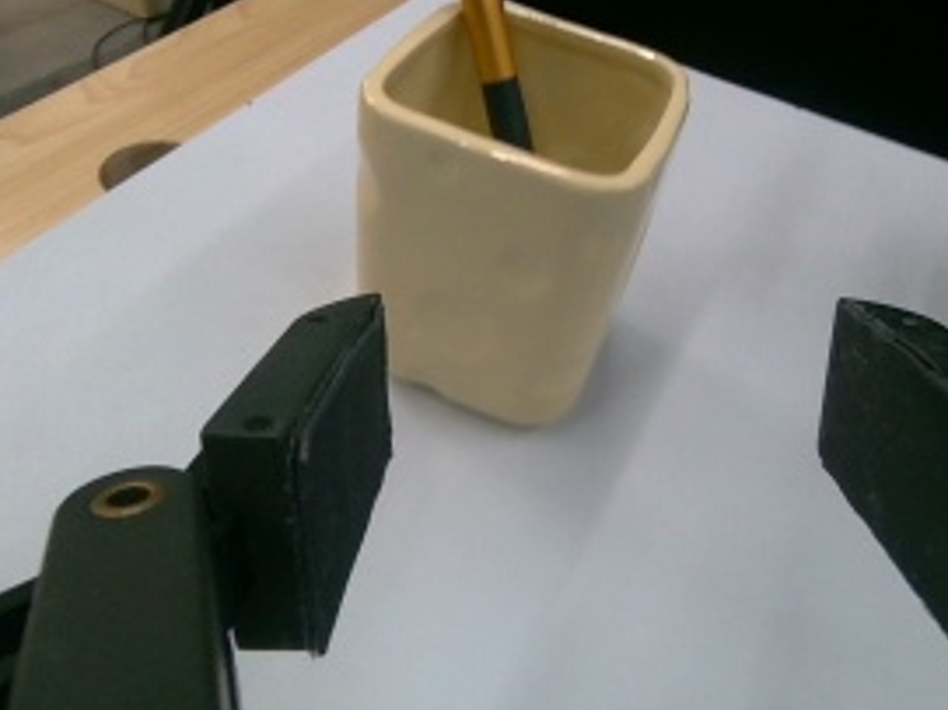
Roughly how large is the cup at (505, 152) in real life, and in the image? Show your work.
Physical span ≈ 12.7 cm
Endpoints: (425, 382), (552, 19)
Span in pixels = sqrt((552 - 425)^2 + (382 - 19)^2) = 385 px
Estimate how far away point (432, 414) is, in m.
0.272
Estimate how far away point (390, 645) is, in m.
0.217
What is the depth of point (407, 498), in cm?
24.9
